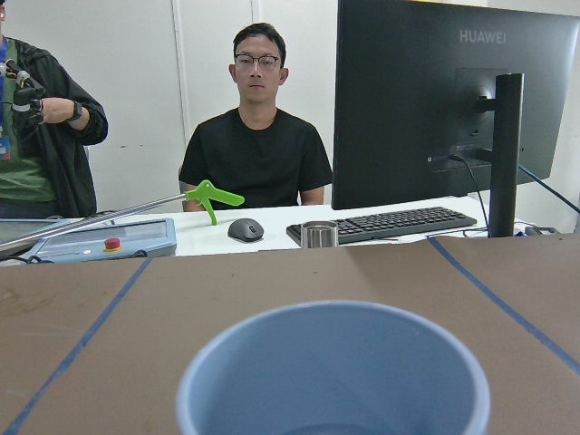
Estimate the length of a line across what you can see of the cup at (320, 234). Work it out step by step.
True size ≈ 5.5 cm
Endpoints: (301, 234), (337, 234)
Size in the image = 337 - 301 = 36 px
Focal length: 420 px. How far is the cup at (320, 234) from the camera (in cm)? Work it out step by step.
Distance from the camera = focal length * true size / size in the image = 420 * 5.5 / 36 = 64.2 cm
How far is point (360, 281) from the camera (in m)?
0.485
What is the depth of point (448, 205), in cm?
117.3
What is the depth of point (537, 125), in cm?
79.6
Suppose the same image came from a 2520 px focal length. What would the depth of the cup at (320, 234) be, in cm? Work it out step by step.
Distance from the camera = focal length * true size / size in the image = 2520 * 5.5 / 36 = 385.0 cm
